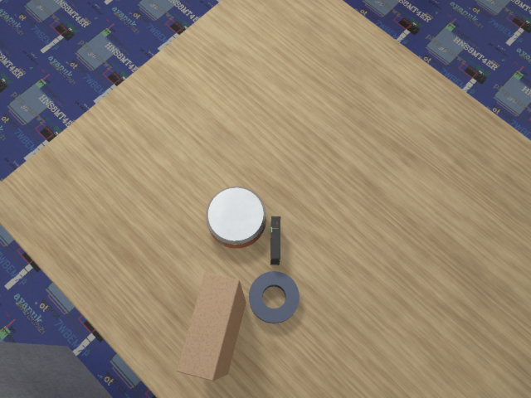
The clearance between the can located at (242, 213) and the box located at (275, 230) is 0.7 cm.
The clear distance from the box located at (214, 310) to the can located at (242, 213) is 6.9 cm.
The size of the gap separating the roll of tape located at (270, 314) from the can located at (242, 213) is 4.7 cm.
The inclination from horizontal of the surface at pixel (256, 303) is 0 deg.
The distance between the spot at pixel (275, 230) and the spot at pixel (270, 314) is 11.3 cm.
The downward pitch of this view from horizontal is 71 deg.
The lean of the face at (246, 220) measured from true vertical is 90 deg.
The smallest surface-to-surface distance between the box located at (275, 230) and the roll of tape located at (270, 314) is 1.2 cm.
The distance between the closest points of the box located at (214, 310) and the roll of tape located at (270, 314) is 0.4 cm.
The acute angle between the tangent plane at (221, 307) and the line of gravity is 90 deg.
